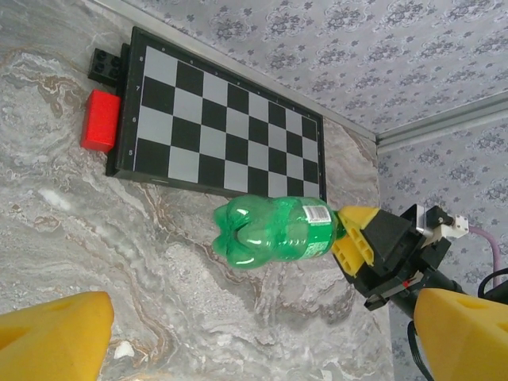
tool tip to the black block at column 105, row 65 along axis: 12.6 in.
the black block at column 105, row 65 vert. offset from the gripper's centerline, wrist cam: Up: 1.9 in.
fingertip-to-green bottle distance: 6.4 in.
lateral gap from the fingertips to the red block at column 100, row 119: Left: 6.9 in.
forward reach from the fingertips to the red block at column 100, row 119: 10.5 in.
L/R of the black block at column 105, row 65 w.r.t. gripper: Left.
